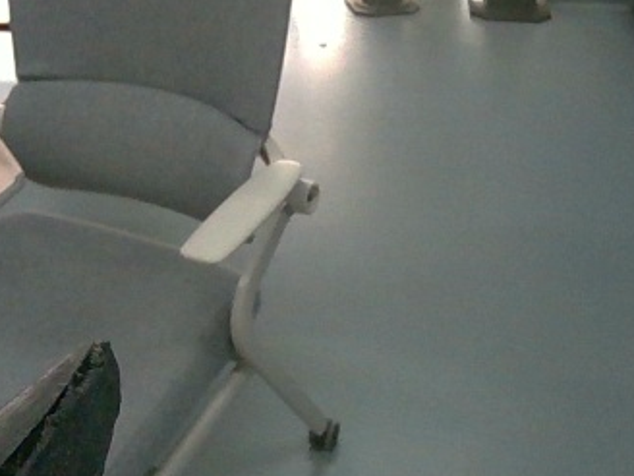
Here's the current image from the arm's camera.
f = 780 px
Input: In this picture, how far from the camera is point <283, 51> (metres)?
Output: About 0.944 meters
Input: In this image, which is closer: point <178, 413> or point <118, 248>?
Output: Point <178, 413>
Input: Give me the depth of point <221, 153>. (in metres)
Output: About 1.006 meters
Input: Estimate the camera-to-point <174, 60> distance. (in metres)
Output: About 1.011 meters
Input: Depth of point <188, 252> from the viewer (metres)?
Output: About 0.780 meters
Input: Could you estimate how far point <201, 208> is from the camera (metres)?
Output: About 1.050 meters
